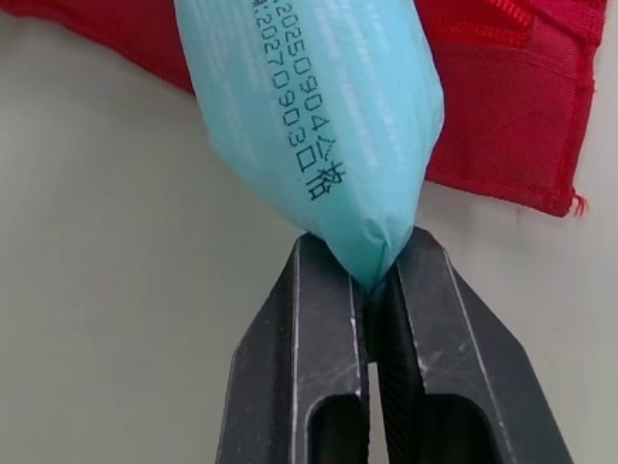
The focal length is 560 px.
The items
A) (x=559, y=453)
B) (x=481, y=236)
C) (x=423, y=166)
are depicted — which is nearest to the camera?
(x=559, y=453)

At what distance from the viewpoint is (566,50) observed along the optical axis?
134 millimetres

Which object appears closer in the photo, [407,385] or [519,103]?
[407,385]

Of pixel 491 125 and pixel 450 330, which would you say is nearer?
pixel 450 330

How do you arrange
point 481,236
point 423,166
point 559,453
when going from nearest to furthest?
point 559,453 < point 423,166 < point 481,236

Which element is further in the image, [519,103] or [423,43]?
[519,103]

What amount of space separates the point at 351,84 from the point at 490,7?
0.223ft

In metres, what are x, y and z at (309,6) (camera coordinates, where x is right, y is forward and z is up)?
(0.000, 0.084, 0.035)

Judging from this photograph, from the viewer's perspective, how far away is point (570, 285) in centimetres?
11.9

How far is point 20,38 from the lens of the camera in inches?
5.47

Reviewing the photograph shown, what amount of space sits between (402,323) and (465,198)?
6.6 centimetres

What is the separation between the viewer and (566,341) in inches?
4.53

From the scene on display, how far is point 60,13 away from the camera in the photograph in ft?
0.449

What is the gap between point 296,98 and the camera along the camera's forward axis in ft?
0.261

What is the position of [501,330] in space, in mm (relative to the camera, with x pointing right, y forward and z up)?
(23, 67, -12)

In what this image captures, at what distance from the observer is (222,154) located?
8.7cm

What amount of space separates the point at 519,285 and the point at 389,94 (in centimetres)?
6.0

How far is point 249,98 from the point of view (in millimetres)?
83

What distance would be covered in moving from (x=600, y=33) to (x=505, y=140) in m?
0.045

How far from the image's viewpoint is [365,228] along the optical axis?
7.4 cm

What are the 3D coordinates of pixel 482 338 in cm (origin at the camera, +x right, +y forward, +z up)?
(2.1, 6.6, -1.3)
